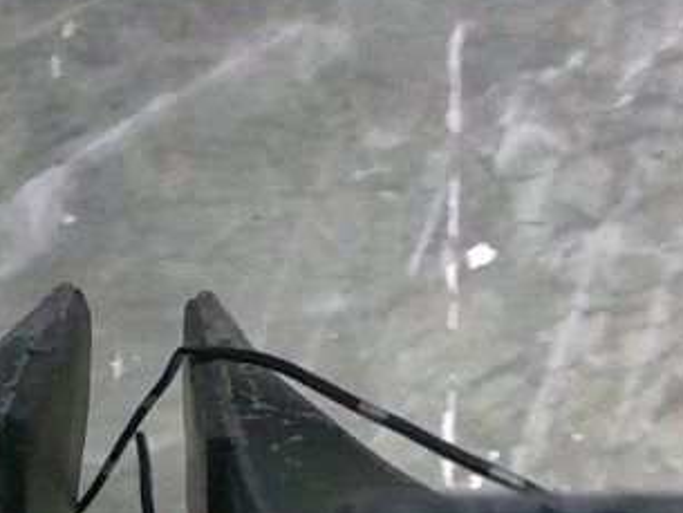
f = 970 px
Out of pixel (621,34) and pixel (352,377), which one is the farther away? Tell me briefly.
My answer is pixel (621,34).
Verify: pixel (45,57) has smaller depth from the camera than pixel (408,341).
yes
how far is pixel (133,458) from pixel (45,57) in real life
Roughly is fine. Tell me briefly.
My estimate is 95 mm.
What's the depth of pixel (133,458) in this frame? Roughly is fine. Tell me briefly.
222 mm from the camera.
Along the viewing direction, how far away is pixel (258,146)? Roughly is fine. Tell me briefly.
Around 238 mm.
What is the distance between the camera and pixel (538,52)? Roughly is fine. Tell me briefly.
It's about 282 mm away.
